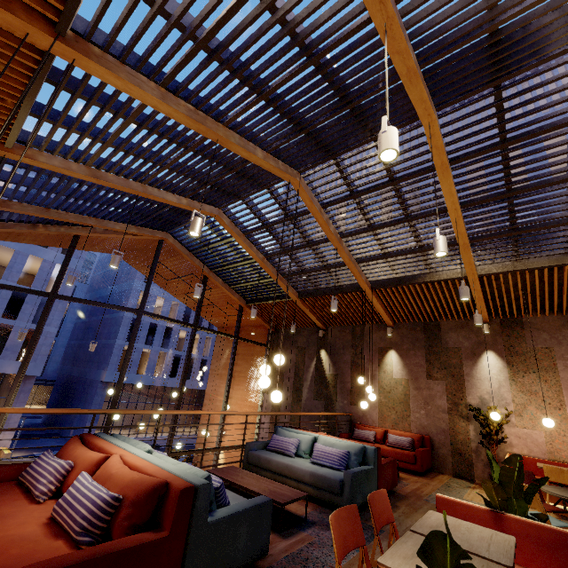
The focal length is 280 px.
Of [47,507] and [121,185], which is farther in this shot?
[121,185]

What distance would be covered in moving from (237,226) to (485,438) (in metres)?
8.64

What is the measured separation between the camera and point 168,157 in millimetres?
5277

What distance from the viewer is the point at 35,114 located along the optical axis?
13.6 feet

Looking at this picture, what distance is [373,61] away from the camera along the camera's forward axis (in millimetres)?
3598

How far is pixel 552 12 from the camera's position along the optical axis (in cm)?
322

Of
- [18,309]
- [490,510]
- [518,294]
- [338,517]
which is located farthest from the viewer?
[18,309]

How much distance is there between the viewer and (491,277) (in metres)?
7.17

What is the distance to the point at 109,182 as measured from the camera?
5637 mm

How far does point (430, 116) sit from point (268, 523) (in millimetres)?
5804

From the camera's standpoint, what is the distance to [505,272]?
21.8 ft

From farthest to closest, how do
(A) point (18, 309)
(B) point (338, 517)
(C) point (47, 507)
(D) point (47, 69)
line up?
(A) point (18, 309), (D) point (47, 69), (C) point (47, 507), (B) point (338, 517)

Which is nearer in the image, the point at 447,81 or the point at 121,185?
the point at 447,81

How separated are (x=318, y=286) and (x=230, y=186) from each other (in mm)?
4448

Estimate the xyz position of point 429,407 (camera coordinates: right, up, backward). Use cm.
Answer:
(429, -364, -835)

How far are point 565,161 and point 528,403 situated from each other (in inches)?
227

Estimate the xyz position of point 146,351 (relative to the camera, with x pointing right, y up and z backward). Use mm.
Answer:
(-17909, -8868, -37094)

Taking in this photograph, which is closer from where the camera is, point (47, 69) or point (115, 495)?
point (115, 495)

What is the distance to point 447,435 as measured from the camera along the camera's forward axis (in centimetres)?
788

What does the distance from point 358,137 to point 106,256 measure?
45591 mm

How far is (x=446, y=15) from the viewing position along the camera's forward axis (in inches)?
122

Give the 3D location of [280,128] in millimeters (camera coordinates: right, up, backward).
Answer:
(-52, 2597, -4734)

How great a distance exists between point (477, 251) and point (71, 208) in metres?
10.2
